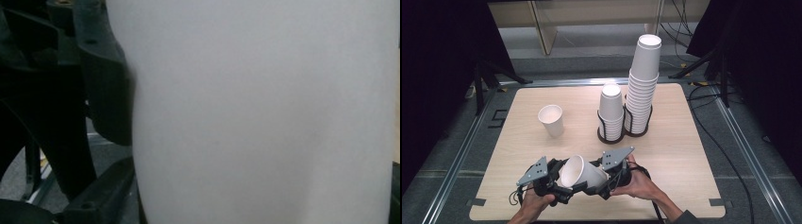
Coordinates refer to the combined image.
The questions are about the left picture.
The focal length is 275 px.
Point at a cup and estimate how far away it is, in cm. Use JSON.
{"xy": [263, 156], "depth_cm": 5.4}
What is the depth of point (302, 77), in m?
0.05
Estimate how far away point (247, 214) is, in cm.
5.6
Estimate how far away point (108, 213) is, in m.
0.07
